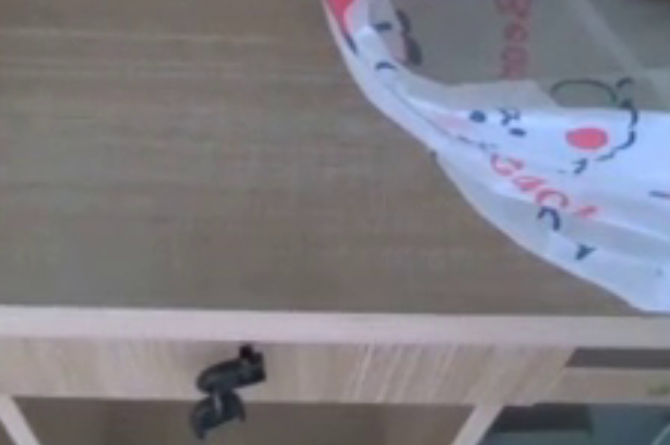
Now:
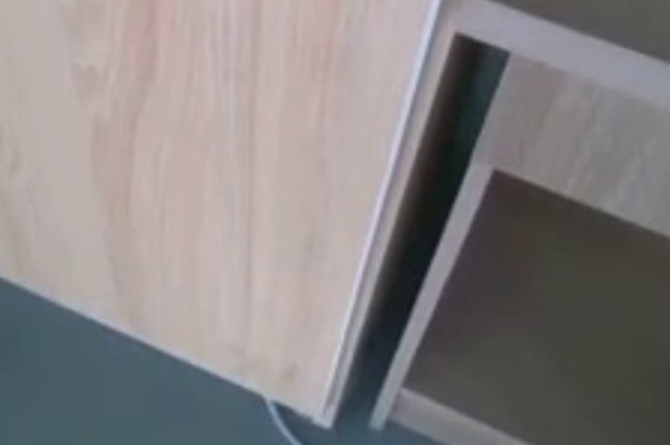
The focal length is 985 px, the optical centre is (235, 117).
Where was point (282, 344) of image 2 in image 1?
out of view
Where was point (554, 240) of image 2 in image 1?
hidden
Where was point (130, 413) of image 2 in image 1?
out of view
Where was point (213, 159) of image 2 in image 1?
out of view
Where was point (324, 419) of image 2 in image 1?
out of view
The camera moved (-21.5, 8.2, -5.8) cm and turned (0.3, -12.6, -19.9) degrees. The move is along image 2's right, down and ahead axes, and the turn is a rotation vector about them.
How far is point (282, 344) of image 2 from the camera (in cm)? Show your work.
Match in image 1: out of view, so can't triangulate
Estimated depth ≈ 87.6 cm
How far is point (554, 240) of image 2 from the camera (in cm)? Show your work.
Match in image 1: hidden, so can't triangulate
Estimated depth ≈ 105.8 cm
